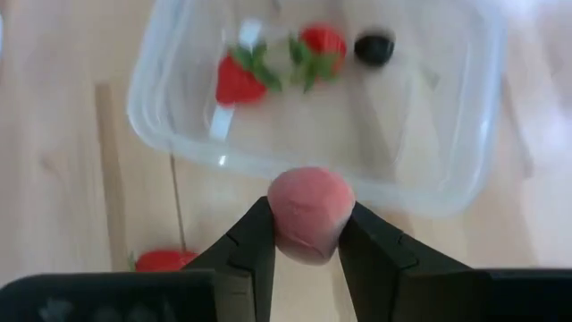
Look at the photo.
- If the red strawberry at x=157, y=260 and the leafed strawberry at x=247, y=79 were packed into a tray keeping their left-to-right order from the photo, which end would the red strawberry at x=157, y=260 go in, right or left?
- Left.
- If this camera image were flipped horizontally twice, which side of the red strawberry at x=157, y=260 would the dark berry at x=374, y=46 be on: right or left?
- Right.
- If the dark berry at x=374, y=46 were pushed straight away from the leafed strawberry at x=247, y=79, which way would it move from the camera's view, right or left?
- Right.
